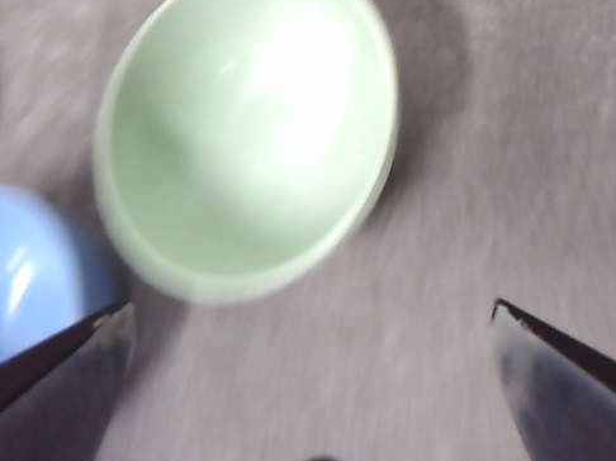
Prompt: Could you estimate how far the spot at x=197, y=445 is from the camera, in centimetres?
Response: Approx. 5.7 cm

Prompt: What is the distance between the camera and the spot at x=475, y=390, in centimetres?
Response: Approx. 22.7 cm

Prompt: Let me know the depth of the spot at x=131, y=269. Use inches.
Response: Approx. 12.3 in

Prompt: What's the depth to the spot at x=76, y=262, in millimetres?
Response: Approx. 262 mm

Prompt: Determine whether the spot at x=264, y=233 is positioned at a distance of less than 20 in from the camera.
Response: Yes

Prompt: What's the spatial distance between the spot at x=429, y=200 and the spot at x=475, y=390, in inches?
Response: Approx. 3.1 in

